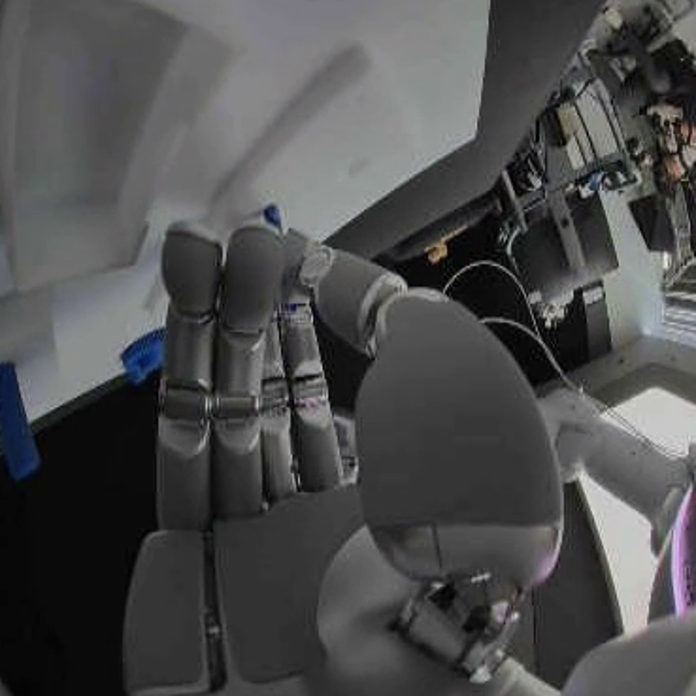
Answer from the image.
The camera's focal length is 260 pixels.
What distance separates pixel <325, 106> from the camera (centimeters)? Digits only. 7.6
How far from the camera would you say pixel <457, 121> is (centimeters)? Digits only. 13.3
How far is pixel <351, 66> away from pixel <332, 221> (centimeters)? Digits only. 14.5
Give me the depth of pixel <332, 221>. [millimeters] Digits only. 209
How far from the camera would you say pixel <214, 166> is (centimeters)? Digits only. 7.6
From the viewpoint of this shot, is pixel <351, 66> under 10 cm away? yes
